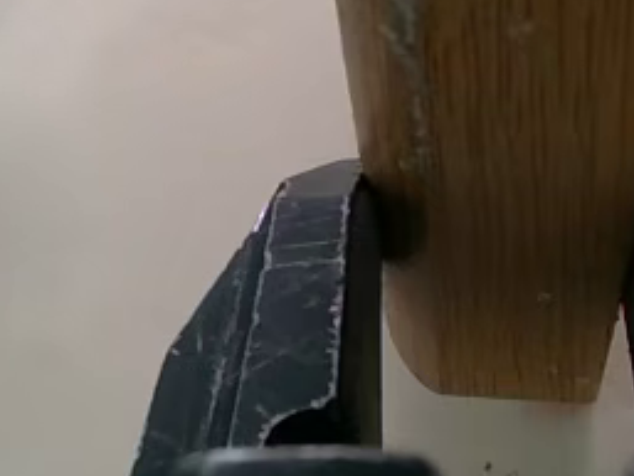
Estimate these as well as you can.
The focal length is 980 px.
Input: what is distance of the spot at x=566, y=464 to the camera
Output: 4.2in.
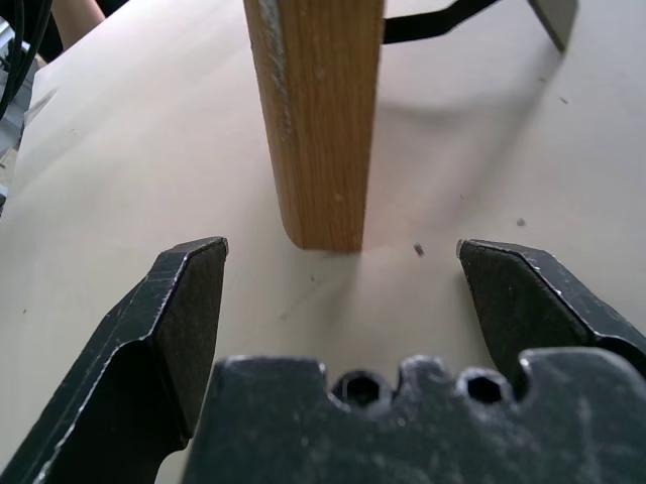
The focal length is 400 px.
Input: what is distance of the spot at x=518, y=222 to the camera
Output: 4.3in.
